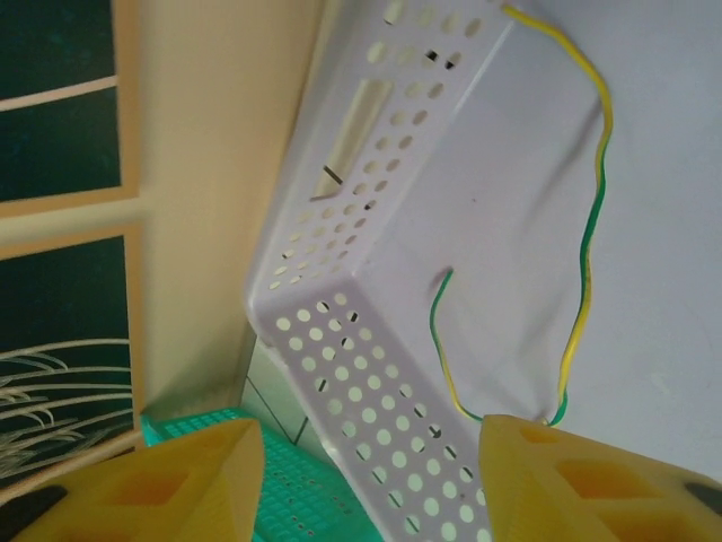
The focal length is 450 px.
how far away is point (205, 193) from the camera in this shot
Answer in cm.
approximately 34.0 centimetres
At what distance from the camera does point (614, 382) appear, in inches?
approximately 7.9 inches
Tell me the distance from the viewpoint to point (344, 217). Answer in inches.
approximately 9.9 inches
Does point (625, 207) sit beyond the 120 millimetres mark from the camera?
yes
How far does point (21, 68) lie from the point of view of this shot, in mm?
approximately 218 millimetres
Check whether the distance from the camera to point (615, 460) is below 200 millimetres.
yes
